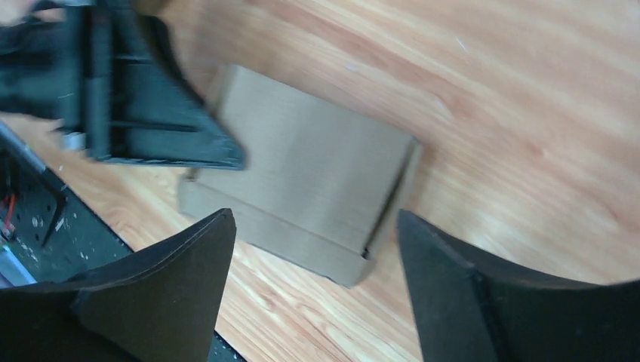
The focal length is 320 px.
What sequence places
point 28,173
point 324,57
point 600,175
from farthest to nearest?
point 28,173 → point 324,57 → point 600,175

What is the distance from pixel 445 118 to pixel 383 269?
4.46 inches

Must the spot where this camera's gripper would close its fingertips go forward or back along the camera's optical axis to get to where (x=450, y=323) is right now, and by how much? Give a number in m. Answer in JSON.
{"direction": "back", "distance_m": 0.059}

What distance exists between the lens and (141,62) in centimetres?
18.9

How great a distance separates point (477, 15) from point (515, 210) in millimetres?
127

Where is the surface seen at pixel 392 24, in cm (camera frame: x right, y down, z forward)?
(5.3, -10.9, 22.6)

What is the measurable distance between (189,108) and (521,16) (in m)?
0.213

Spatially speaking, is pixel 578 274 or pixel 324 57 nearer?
pixel 578 274

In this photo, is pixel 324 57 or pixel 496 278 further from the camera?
pixel 324 57

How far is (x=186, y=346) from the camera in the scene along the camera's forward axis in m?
0.095

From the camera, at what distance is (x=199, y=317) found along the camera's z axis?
105 mm

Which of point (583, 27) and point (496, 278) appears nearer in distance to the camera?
point (496, 278)

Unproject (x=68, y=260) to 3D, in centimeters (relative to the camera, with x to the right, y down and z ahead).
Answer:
(-27.1, 8.9, 34.9)

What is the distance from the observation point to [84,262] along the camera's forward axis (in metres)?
0.342

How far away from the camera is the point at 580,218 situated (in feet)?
0.622

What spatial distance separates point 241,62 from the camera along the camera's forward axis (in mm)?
271

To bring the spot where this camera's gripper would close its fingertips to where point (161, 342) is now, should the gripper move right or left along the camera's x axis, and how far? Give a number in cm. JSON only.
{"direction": "left", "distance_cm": 3.3}

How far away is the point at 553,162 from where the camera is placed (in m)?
0.194

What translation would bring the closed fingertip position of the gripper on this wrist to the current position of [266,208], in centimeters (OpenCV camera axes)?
(-2.7, 0.1, 6.5)

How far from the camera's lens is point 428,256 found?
0.106 m

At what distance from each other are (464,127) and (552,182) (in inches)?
2.39

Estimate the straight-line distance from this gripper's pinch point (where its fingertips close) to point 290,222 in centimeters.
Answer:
6.7

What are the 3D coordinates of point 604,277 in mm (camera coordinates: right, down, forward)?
(167, 57, 186)

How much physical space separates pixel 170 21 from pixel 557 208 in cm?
34.1

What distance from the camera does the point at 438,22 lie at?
0.215 metres

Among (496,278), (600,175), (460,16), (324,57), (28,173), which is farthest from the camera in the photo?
(28,173)

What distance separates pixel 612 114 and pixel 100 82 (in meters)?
0.293
